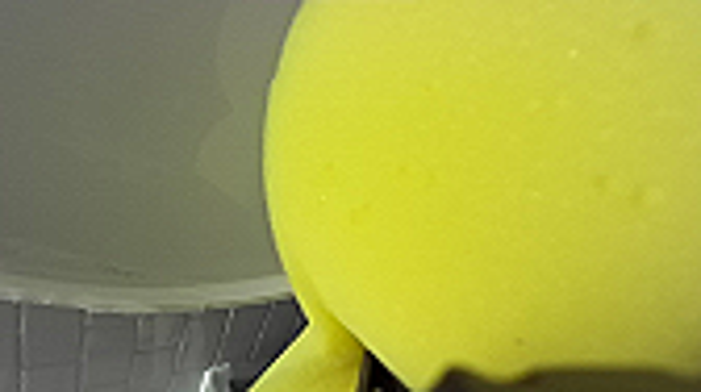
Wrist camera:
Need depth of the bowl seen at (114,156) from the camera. 23.3 centimetres
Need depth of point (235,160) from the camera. 26.1 centimetres
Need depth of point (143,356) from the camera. 65.3 centimetres
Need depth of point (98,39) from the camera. 20.5 centimetres
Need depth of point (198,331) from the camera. 67.5 centimetres
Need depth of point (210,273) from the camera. 28.7 centimetres
